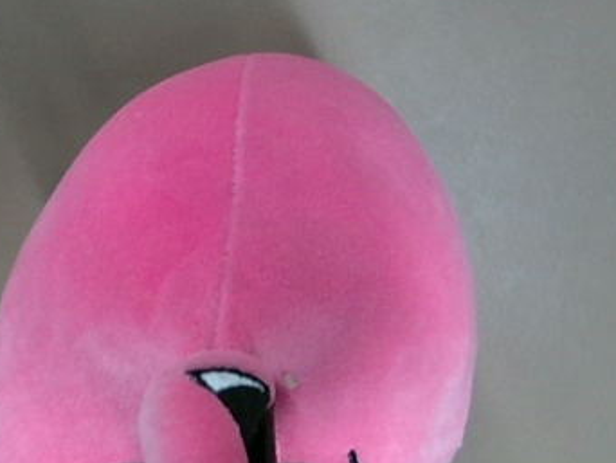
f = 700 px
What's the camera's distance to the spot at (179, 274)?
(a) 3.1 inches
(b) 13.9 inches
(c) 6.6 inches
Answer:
c
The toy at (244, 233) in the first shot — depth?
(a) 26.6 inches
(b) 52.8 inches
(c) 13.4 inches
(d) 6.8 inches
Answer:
d
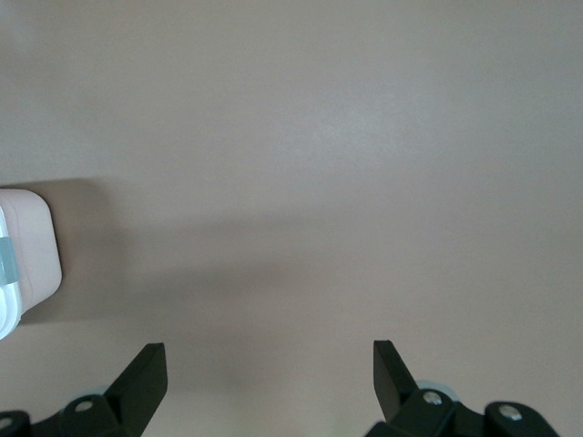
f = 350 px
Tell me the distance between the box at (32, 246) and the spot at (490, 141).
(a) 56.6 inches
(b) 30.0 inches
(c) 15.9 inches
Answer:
b
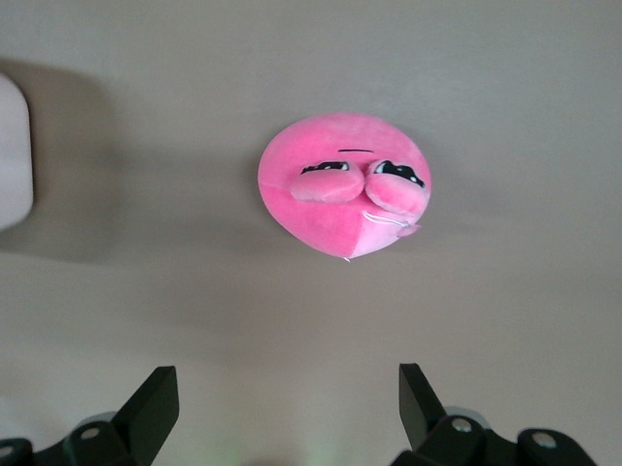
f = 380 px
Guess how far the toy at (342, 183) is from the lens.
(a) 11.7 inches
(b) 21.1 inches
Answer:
a
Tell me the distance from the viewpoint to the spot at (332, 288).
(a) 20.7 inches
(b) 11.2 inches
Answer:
a
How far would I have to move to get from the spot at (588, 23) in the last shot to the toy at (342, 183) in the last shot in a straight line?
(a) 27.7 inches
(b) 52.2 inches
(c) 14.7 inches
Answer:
c
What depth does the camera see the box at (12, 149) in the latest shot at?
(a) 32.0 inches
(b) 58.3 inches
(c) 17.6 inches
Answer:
c
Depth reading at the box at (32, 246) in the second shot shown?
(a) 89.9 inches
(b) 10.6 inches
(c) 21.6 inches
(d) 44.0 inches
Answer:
c
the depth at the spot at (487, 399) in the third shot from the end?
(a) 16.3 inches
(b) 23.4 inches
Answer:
a
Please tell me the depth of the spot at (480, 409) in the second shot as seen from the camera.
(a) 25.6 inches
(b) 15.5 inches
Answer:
a
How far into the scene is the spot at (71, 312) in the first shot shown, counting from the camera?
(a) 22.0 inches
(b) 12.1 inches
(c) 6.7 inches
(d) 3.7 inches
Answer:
c
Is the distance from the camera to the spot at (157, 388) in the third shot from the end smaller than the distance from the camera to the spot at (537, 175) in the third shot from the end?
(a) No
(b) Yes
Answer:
b
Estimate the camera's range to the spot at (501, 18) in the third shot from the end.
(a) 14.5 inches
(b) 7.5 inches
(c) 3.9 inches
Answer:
a
